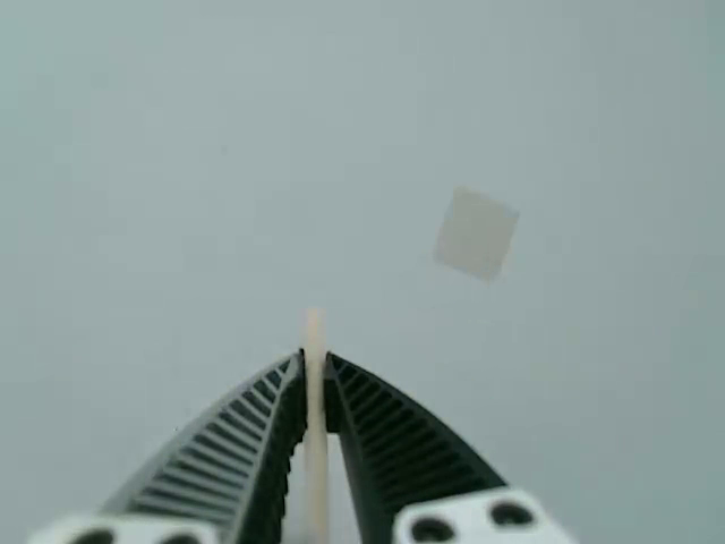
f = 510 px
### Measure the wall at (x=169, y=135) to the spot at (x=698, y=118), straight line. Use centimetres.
34.0

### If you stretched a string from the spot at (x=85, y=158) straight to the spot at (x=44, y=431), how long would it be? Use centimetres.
16.3

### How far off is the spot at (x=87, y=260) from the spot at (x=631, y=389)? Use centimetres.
37.7

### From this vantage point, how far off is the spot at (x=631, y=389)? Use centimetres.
37.9

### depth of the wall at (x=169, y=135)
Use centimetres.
29.2

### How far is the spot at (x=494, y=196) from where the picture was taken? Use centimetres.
33.5

